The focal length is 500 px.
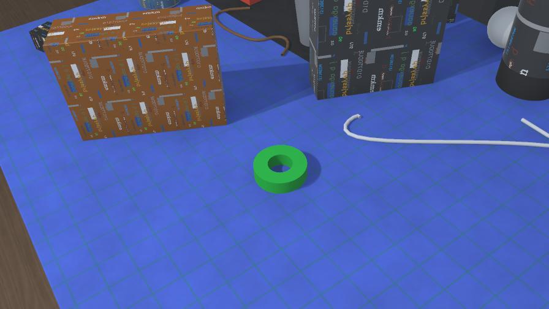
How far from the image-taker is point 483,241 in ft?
1.82

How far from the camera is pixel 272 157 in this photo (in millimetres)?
641

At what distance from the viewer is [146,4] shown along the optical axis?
0.97 meters

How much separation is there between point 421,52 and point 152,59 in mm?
382

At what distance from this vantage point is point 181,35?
61.0cm

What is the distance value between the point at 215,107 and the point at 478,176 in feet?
1.18

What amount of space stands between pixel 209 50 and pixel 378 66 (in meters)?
0.25

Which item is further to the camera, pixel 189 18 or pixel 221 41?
pixel 221 41

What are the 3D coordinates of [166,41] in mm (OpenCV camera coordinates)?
(-134, -139, 614)

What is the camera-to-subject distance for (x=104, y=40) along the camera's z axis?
0.60 meters

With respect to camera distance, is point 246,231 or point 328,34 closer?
point 246,231

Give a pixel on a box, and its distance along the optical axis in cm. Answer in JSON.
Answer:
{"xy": [139, 71], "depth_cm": 63.9}

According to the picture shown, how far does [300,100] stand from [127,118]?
25.4 cm

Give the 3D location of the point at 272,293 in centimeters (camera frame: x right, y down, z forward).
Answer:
(-0.2, 14.6, 52.0)

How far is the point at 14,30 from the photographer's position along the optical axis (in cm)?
94.5

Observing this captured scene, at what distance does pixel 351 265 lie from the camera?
54.0 centimetres

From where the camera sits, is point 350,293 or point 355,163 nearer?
point 350,293

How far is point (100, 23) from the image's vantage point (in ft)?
2.07
